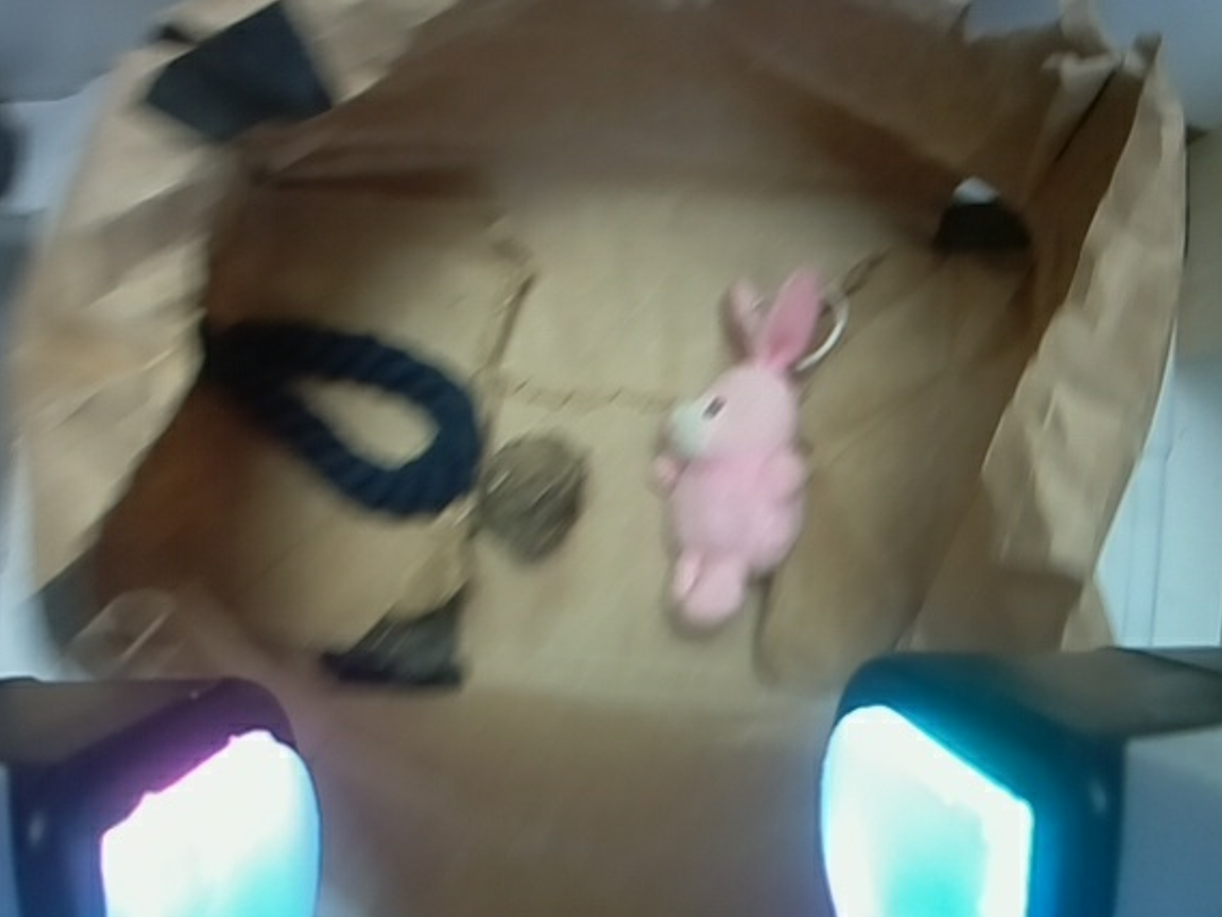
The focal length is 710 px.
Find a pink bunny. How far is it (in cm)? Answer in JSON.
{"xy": [734, 466], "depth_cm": 21.2}
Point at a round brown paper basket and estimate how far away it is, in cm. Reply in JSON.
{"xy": [1089, 379], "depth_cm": 13.6}
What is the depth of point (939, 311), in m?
0.23
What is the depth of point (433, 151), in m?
0.24
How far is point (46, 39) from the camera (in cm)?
23.2
